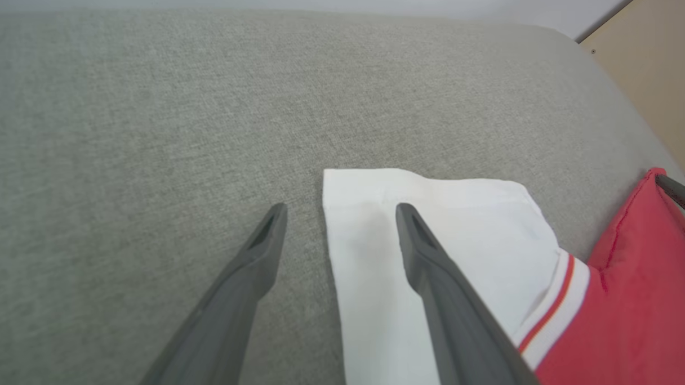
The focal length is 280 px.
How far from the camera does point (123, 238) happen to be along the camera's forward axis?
83 mm

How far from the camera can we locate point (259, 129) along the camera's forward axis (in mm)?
123

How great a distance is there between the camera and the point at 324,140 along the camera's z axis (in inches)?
5.29

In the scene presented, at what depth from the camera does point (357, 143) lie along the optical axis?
5.56 inches

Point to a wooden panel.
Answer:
[654, 72]

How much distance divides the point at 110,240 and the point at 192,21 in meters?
0.119

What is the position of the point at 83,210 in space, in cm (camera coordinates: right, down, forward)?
(-8.2, 0.6, 8.2)

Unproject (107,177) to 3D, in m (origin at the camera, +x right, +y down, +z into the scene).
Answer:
(-0.080, -0.005, 0.089)

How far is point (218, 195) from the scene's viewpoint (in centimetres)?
10.1

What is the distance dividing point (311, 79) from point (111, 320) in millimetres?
136

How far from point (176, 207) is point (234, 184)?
0.072ft

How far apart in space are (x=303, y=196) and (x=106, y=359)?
8.0cm

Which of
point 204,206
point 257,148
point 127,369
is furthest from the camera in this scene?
point 257,148

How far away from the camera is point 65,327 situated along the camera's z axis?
0.220 ft

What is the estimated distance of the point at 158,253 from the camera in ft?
0.277

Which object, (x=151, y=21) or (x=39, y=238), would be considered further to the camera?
(x=151, y=21)

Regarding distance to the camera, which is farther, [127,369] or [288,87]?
[288,87]

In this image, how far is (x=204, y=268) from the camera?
0.288 feet
